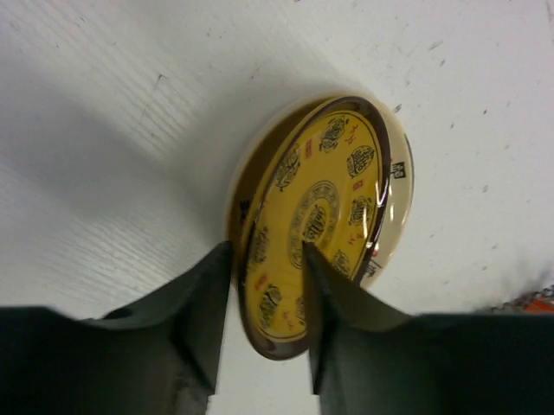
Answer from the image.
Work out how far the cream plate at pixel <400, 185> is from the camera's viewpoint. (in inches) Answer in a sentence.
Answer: Looking through the camera, the cream plate at pixel <400, 185> is about 9.4 inches away.
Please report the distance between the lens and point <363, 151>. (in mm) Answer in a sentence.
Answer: The z-distance from the camera to point <363, 151> is 210 millimeters.
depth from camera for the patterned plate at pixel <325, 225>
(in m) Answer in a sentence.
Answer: In camera coordinates, the patterned plate at pixel <325, 225> has a depth of 0.216 meters.
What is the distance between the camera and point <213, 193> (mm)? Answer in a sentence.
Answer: The distance between the lens and point <213, 193> is 194 millimeters.
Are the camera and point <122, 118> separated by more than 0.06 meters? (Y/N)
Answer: Y.
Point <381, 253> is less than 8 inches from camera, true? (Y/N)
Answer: N.
